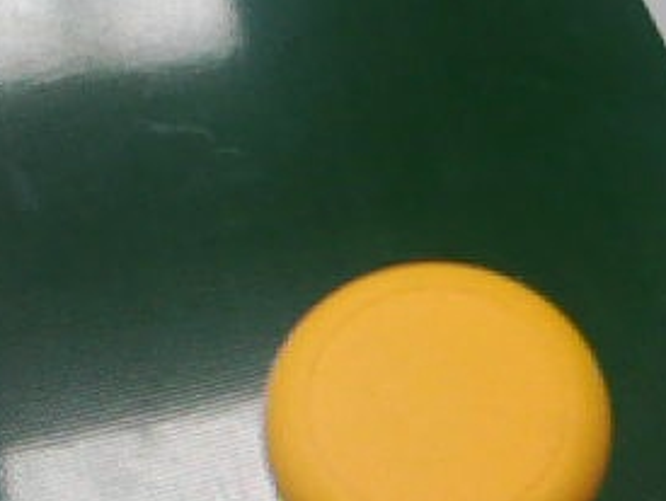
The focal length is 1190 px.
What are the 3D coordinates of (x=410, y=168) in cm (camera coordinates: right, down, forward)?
(1.5, -1.6, 22.9)

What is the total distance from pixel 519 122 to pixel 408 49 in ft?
0.094

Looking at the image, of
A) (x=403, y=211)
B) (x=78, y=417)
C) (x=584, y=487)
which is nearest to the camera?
(x=584, y=487)

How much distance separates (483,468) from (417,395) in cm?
1.0

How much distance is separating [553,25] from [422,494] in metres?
0.154

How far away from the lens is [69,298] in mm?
215

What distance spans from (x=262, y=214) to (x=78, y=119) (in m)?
0.041

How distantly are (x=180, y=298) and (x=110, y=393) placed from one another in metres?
0.021

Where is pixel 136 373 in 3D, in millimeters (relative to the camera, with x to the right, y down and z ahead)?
(-33, 21, 206)

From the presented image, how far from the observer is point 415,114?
236 millimetres

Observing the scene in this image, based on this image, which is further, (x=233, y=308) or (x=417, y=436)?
(x=233, y=308)

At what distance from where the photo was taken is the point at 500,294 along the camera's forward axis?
0.421 ft

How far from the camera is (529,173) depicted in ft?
0.745

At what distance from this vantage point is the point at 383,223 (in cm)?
22.2

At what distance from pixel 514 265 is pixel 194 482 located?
6.9cm

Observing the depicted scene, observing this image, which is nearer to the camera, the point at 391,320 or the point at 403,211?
the point at 391,320

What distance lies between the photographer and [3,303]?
0.215 m

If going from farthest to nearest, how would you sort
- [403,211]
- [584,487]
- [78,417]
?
[403,211], [78,417], [584,487]

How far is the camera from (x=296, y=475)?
4.69 inches

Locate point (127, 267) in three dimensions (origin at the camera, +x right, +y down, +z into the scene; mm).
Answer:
(-36, 3, 218)

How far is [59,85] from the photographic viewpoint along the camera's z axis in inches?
9.51

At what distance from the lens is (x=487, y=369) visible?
0.403 feet
